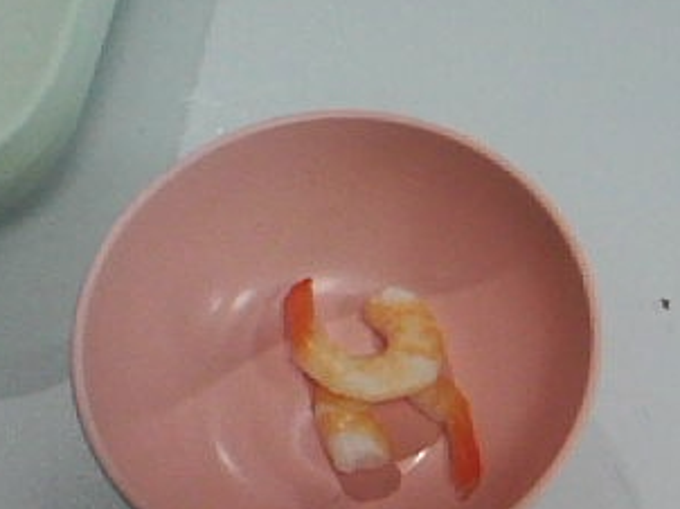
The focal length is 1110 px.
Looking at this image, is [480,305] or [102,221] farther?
[102,221]

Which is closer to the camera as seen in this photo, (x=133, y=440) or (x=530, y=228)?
(x=133, y=440)

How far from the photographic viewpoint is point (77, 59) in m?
0.343

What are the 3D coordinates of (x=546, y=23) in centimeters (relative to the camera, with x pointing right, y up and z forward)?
(7.6, 8.5, 40.9)

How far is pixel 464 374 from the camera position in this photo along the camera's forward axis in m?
0.323

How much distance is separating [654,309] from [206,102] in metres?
0.171

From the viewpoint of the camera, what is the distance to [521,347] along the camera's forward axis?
31.2 cm

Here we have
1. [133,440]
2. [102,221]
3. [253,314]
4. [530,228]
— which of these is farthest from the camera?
[102,221]

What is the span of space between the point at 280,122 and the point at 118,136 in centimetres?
9.7

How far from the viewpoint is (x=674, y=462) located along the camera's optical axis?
1.053ft

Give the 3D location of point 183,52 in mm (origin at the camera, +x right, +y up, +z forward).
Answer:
(-56, 73, 409)

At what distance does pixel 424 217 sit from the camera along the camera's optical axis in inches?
13.03

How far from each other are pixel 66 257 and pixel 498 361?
14.7cm

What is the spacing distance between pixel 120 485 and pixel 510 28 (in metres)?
0.230

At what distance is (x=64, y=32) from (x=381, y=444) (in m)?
0.154

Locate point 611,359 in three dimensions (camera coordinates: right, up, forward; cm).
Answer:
(8.4, -3.2, 33.9)

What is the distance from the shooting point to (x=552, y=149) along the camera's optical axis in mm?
380

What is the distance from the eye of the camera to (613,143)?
1.248ft

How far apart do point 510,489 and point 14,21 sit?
0.200 metres

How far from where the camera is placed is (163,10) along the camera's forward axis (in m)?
0.420

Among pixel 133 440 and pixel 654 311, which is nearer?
pixel 133 440

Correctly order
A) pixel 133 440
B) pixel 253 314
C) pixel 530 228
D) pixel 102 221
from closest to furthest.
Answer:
pixel 133 440, pixel 530 228, pixel 253 314, pixel 102 221

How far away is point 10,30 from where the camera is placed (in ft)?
1.111
